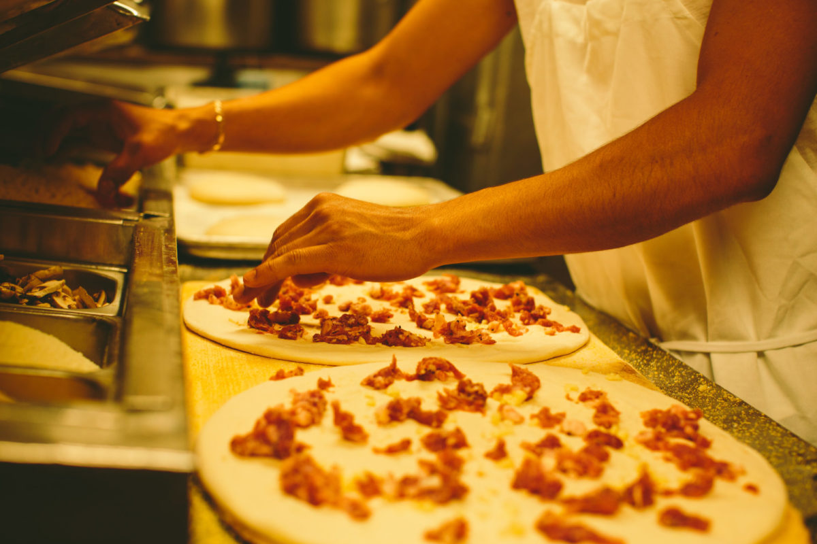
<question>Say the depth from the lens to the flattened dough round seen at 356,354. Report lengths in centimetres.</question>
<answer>80.0 centimetres</answer>
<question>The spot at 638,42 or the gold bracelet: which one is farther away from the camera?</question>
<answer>The gold bracelet</answer>
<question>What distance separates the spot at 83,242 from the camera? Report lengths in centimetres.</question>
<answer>89.4 centimetres</answer>
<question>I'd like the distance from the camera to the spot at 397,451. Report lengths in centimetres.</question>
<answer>65.7 centimetres</answer>
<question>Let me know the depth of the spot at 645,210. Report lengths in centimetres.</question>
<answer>72.5 centimetres</answer>
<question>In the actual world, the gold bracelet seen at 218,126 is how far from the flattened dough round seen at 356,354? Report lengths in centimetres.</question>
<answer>38.3 centimetres</answer>
